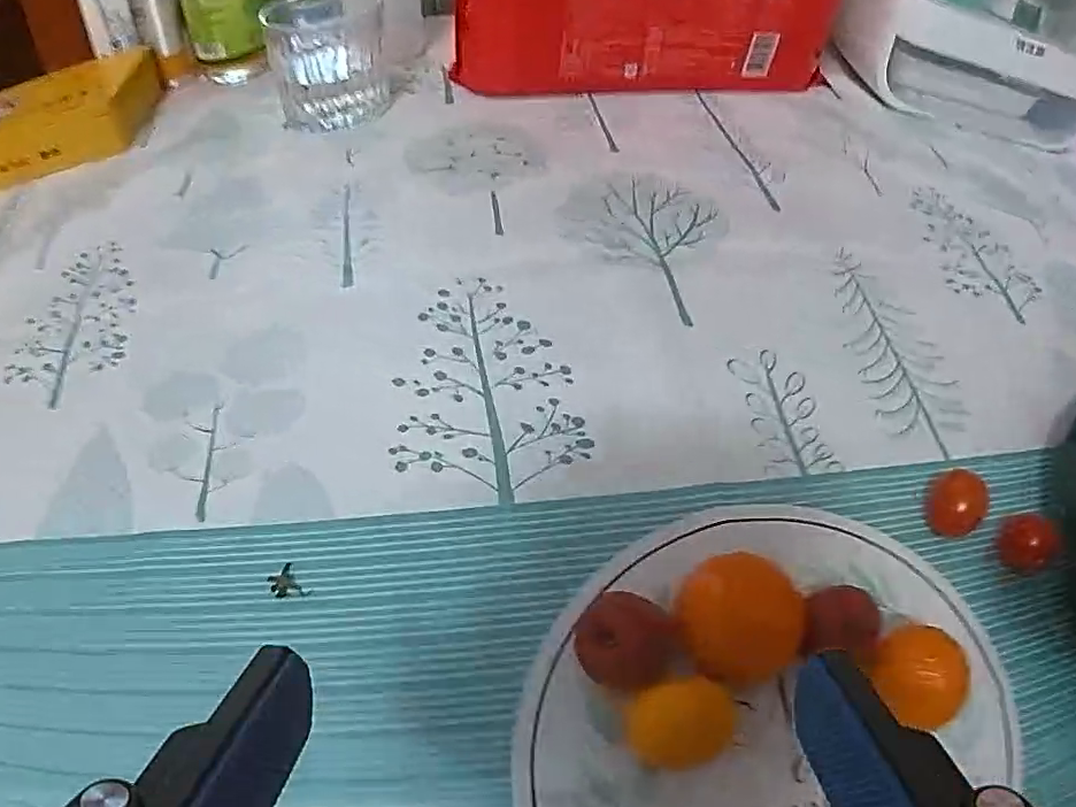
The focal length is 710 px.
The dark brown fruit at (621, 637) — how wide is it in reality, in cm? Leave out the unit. 3.4
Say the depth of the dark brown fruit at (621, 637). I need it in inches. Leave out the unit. 8.8
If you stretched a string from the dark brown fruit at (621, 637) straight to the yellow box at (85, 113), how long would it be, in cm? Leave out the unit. 50.0
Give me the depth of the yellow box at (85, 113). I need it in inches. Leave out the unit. 15.1
